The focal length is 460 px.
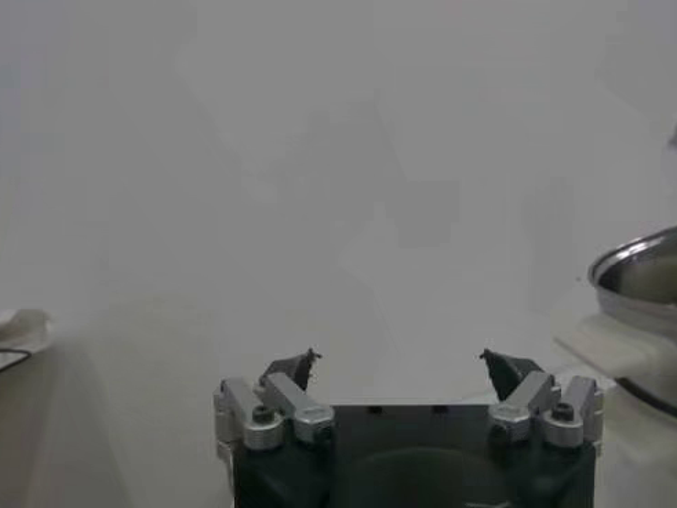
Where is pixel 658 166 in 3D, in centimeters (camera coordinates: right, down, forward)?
(46.1, -12.6, 61.4)

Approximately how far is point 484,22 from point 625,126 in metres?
0.25

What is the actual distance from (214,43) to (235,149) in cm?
14.0

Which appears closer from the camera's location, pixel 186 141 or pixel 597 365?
pixel 597 365

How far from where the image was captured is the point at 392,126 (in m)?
0.62

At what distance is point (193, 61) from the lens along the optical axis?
622 mm

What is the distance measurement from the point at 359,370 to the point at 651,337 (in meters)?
0.47

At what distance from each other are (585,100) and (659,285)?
328mm

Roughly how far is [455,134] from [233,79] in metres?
0.31

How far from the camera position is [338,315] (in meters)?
0.67

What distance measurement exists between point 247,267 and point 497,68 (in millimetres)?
446

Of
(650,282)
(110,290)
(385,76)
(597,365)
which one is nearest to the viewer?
(597,365)

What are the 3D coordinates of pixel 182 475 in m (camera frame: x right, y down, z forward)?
(-0.242, 0.345, 0.724)

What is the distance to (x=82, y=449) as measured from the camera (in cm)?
72.1

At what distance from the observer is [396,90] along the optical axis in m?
0.62

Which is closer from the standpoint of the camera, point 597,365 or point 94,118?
point 597,365

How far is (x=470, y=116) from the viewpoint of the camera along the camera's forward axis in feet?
2.03

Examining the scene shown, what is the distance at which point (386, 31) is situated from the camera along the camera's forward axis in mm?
608

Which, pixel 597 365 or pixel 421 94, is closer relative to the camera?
pixel 597 365

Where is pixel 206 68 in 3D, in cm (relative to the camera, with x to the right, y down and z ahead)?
(-17.6, -24.9, 62.3)

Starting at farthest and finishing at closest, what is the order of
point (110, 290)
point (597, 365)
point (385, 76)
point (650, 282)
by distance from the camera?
point (110, 290) → point (385, 76) → point (650, 282) → point (597, 365)

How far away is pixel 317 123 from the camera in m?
0.63

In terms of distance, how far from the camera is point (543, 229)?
0.64m
